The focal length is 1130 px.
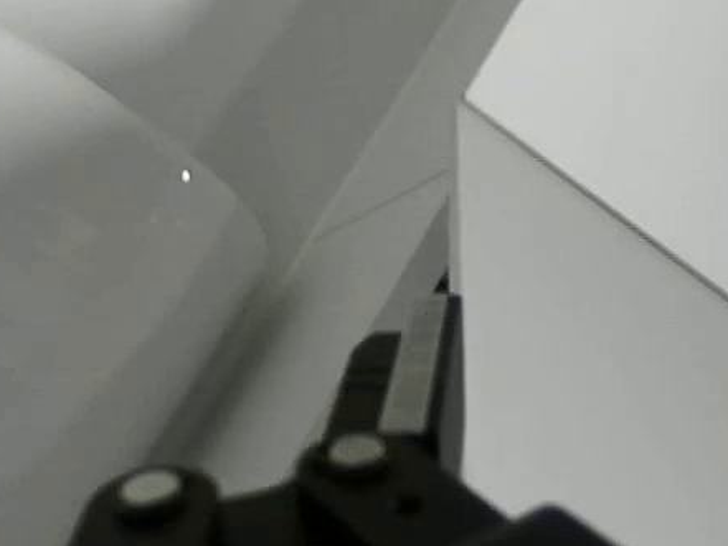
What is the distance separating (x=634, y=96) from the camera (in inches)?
20.93

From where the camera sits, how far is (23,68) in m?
0.626

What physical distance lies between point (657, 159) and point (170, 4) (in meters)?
0.395

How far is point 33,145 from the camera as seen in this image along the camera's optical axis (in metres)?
0.621

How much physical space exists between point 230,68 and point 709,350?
0.414 m

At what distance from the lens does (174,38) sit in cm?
78.6

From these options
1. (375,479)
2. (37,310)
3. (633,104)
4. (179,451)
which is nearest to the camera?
(375,479)

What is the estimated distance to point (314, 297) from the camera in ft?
2.203

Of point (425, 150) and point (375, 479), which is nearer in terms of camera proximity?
point (375, 479)

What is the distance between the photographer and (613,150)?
52.3 centimetres

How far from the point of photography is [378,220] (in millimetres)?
636

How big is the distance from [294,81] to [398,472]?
0.714 metres

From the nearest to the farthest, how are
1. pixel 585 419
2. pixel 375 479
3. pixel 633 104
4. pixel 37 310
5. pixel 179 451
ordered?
pixel 375 479, pixel 585 419, pixel 633 104, pixel 37 310, pixel 179 451

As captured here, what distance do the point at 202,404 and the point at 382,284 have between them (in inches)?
9.32

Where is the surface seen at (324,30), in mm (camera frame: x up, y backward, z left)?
(176, -823, 27)

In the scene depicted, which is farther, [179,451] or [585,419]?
[179,451]

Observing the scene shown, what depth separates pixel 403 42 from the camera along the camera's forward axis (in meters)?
0.842

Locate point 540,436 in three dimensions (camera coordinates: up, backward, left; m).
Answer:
(-0.070, -0.483, -0.076)

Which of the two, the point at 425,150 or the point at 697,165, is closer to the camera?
the point at 697,165

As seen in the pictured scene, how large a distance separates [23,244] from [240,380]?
16.2cm

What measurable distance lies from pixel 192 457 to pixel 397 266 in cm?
23.3

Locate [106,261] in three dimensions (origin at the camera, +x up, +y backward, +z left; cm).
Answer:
(0.7, -62.8, 13.3)

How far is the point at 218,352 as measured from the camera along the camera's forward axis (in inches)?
29.32
